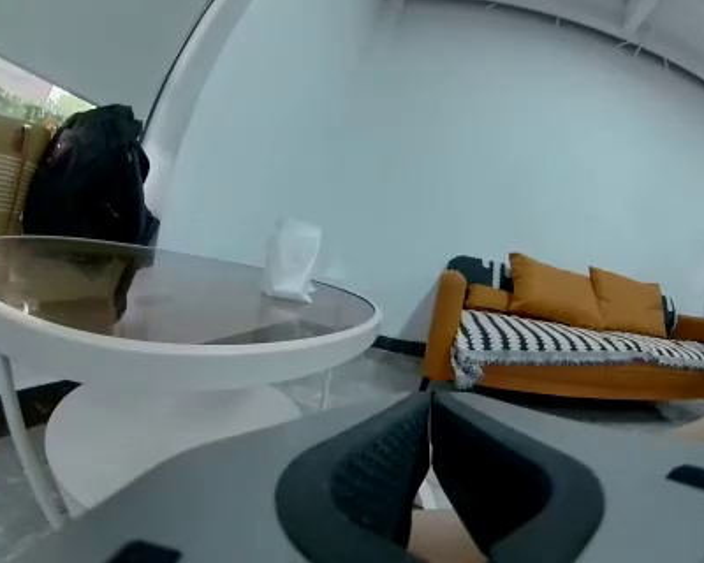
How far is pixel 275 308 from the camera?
0.330 meters

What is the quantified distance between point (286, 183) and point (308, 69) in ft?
1.953

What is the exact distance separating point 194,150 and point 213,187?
148 mm

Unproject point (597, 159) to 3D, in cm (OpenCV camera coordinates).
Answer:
(161.3, -84.0, 120.0)

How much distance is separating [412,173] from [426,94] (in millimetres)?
611

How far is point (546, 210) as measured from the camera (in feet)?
4.389

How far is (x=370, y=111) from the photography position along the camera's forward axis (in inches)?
64.90

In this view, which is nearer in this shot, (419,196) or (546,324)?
(546,324)

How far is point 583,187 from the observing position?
124.9 cm

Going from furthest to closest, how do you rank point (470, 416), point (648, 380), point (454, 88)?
point (454, 88)
point (648, 380)
point (470, 416)

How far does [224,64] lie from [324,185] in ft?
3.167

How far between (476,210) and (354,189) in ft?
2.586

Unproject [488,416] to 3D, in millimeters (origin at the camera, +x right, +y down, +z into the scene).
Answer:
(43, 46, 76)

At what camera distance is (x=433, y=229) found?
1.556 m

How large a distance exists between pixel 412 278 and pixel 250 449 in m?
1.583

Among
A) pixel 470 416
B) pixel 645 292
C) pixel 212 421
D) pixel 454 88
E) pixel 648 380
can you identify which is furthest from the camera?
pixel 454 88

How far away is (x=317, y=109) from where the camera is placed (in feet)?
4.422

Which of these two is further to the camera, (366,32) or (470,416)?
(366,32)

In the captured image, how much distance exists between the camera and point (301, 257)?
1.219ft

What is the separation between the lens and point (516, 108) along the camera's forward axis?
1.360m

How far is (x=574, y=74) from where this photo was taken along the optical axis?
1196 millimetres

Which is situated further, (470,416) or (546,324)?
(546,324)

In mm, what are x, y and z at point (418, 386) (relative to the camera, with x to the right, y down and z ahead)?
(287, 490, 1173)
